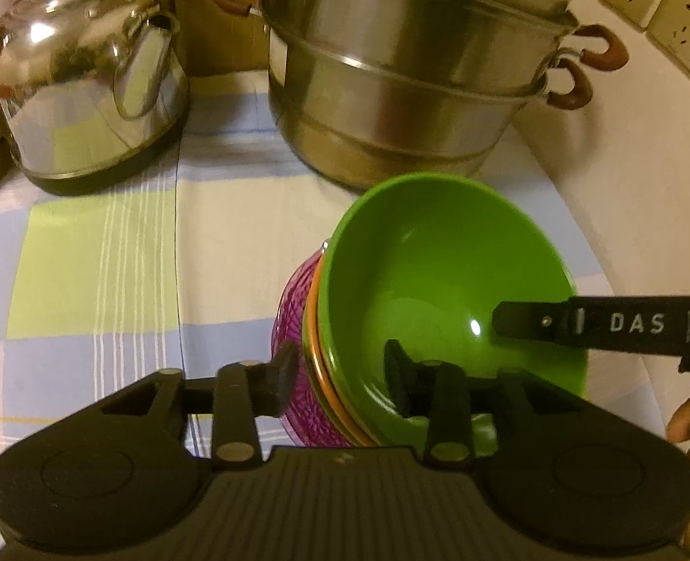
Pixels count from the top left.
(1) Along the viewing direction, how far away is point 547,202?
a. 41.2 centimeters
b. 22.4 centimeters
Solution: a.
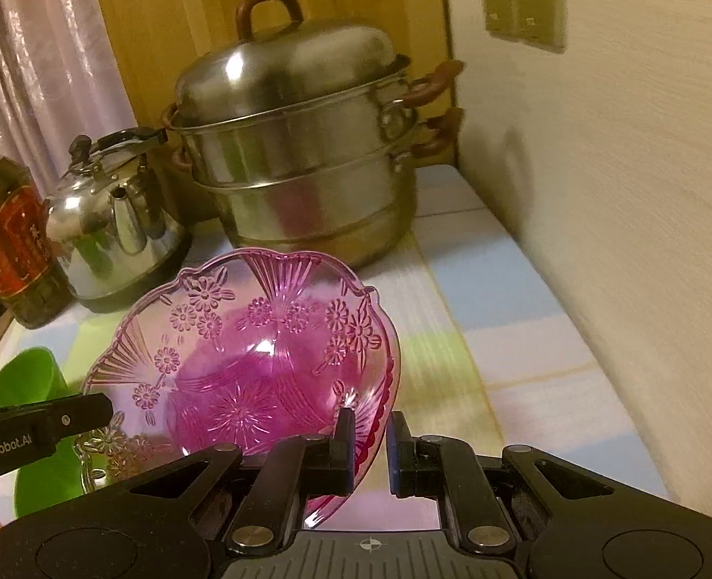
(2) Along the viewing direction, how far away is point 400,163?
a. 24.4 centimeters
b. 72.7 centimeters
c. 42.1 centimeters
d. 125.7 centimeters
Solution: c.
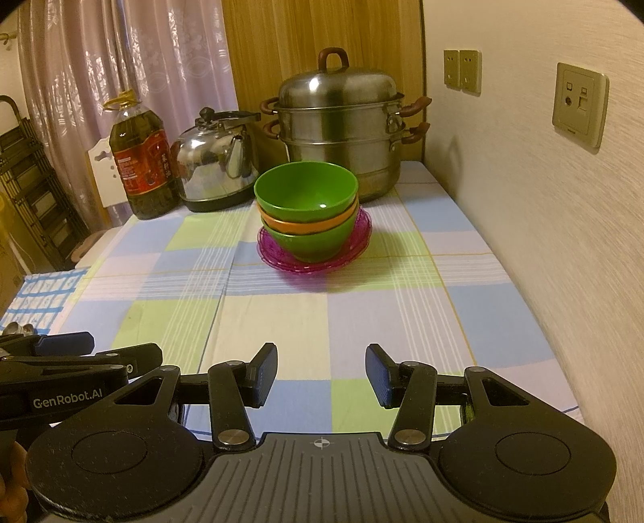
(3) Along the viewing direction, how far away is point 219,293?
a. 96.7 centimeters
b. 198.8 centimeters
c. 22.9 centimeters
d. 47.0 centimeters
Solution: d.
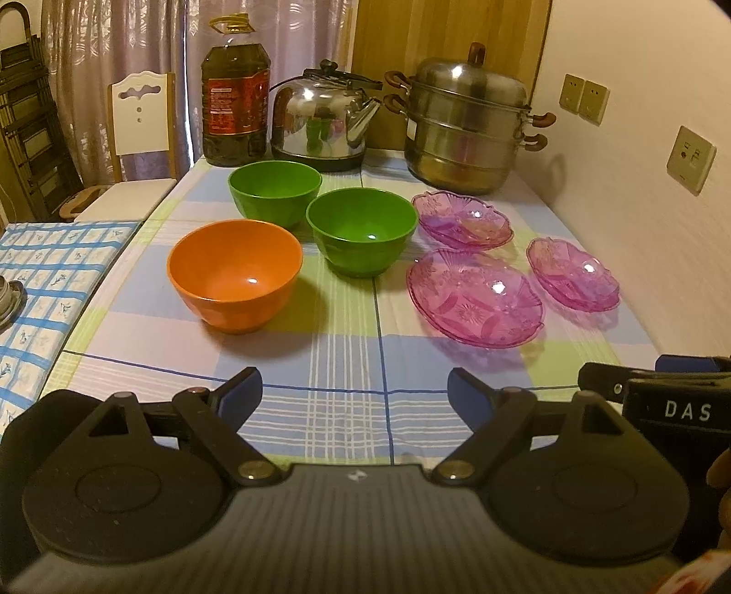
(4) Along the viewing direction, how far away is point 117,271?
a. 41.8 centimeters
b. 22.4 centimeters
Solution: a.
